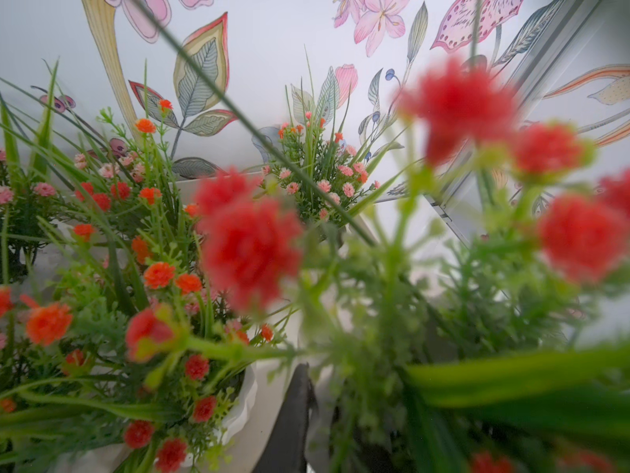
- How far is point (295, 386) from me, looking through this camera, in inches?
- 3.3 inches.
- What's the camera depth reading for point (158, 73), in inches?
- 8.4 inches.
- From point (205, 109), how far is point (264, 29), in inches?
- 3.3 inches.
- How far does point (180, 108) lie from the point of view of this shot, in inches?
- 9.3 inches.
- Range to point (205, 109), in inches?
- 9.7 inches.
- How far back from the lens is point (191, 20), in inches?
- 7.7 inches.
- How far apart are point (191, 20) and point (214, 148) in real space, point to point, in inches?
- 4.1 inches.
